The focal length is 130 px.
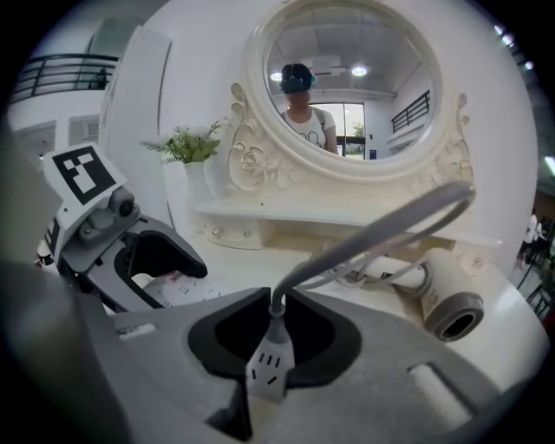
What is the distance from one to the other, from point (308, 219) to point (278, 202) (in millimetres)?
115

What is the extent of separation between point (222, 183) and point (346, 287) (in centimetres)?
41.1

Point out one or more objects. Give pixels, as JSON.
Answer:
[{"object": "cord", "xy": [374, 227]}, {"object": "white hair dryer", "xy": [447, 303]}, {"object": "small grey plug", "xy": [275, 327]}]

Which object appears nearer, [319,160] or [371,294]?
[371,294]

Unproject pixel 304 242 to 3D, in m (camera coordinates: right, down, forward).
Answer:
(0.060, 0.047, 0.289)

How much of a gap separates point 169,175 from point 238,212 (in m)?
0.585

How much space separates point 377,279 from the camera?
14.1 cm

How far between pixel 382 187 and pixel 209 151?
460 mm

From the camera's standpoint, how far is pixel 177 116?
0.369 metres

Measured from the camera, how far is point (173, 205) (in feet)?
1.893

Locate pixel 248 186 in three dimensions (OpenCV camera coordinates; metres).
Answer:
(-0.081, -0.095, 0.344)

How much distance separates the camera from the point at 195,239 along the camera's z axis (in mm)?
310

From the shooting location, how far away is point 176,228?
2.105 ft

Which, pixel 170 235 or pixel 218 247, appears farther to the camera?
pixel 218 247

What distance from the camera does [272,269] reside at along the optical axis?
0.214 metres

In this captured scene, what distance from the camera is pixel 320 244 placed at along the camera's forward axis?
282 mm

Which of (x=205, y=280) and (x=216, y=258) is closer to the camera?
(x=205, y=280)

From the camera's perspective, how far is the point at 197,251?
0.852ft
